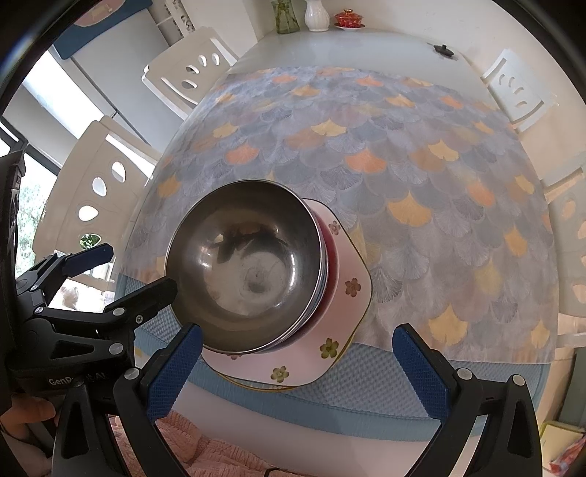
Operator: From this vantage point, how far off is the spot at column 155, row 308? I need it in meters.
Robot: The depth of the spot at column 155, row 308 is 0.107 m.
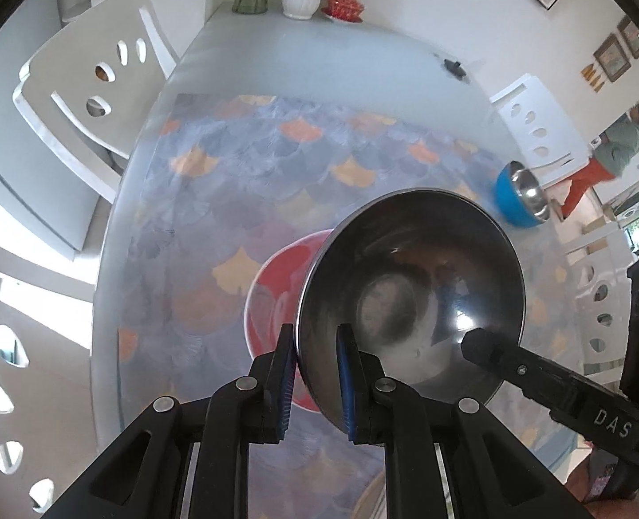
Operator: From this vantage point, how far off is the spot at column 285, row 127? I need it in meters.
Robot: The depth of the spot at column 285, row 127 is 0.309 m.
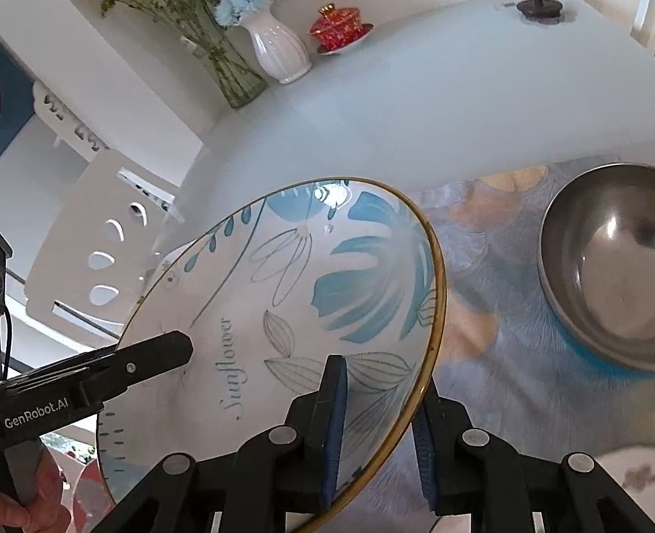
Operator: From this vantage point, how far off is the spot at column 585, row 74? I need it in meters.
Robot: The depth of the spot at column 585, row 74 is 0.272 m.
